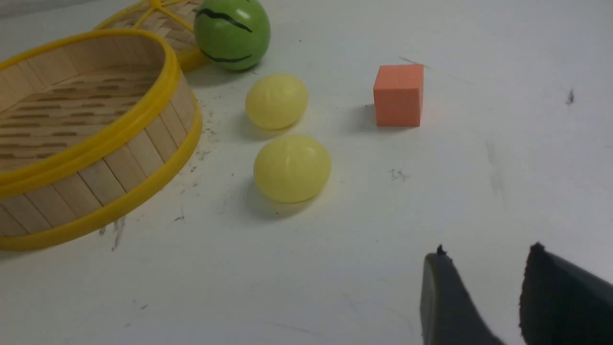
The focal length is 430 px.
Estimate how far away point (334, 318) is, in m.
0.237
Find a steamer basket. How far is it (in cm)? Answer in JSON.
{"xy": [96, 178], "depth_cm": 30.3}
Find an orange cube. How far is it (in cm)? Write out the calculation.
Position in the image: (399, 83)
Edges: (398, 65), (398, 126)
Size in the image = 126 - 65 = 61 px
Actual size ≈ 4.6 cm
Depth = focal length · actual size / size in the image = 430 · 4.6 / 61 = 32.4 cm
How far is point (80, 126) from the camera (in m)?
0.379
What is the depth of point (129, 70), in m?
0.432
